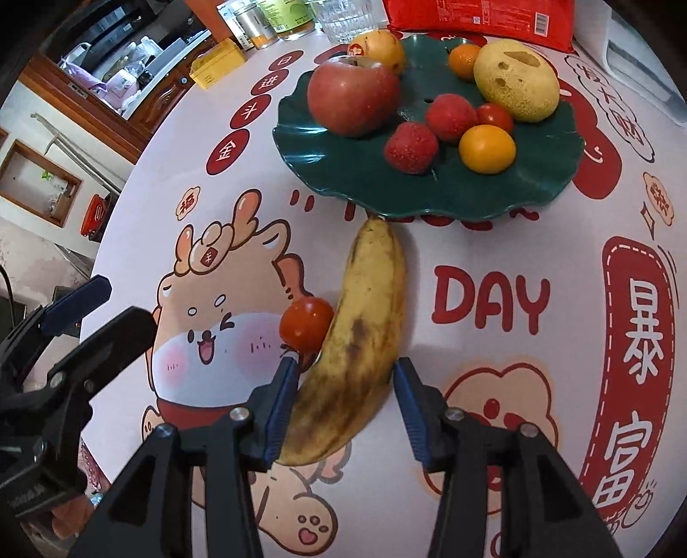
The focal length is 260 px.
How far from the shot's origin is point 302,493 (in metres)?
0.127

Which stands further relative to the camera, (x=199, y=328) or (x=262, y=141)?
(x=262, y=141)

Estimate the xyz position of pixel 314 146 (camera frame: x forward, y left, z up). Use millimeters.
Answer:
(166, 21, 107)

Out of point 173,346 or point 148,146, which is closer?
point 173,346

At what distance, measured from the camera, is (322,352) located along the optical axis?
4.48 inches

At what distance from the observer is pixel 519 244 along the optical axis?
125 mm

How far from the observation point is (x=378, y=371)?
109 mm

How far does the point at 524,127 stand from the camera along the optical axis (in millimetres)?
128

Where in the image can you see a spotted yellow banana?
(365,326)

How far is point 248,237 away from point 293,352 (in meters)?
0.092

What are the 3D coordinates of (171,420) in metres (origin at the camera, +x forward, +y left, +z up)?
(0.169, 0.147, -0.106)

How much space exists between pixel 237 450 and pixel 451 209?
13.2 cm

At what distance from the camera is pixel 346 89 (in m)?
0.124

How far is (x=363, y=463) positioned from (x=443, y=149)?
19.8 centimetres

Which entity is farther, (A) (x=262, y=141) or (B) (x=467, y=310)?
(A) (x=262, y=141)

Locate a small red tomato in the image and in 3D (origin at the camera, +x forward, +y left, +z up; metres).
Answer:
(306, 323), at (0.128, 0.019, -0.014)

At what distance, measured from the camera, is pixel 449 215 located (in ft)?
0.376

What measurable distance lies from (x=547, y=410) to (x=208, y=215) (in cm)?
28.8

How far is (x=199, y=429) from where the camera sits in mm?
70

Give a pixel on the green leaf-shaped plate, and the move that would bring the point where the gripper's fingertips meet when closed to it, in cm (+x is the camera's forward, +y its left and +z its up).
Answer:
(343,167), offset (2.8, 0.2, 12.0)
